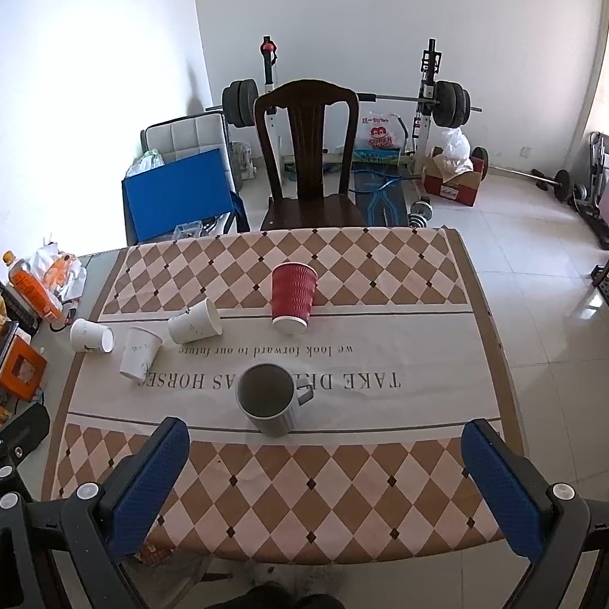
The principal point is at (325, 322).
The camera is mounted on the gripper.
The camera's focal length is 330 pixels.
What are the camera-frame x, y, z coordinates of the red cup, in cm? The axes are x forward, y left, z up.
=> 59.8, 5.2, 8.5
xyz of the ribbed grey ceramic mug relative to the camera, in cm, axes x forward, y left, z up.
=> 49.3, 8.5, -10.9
